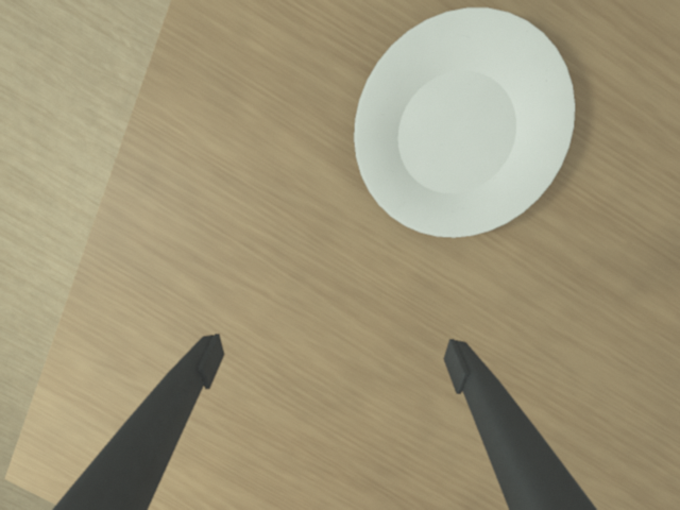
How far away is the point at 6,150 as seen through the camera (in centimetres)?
120.0

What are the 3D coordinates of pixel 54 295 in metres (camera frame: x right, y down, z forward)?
(-1.333, 0.191, 1.358)

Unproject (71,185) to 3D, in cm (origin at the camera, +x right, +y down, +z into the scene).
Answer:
(-112.2, -29.1, 121.6)

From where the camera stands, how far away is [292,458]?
1.190 ft

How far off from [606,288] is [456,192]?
0.175 meters

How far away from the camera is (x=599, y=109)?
243mm

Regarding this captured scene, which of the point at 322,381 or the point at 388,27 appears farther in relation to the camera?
the point at 322,381

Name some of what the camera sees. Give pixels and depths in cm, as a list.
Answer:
- plate [464,122]: 25.0 cm

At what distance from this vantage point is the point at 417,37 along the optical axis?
22.8 cm

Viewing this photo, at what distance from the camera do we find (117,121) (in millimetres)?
1135

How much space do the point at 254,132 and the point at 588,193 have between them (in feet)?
1.007

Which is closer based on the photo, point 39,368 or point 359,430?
point 359,430

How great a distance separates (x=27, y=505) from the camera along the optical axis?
1.741 m

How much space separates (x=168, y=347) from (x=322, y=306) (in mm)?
190

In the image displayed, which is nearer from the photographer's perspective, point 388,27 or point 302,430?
point 388,27

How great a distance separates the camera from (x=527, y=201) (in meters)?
0.251

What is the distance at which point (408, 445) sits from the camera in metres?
0.344

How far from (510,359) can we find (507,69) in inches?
10.74
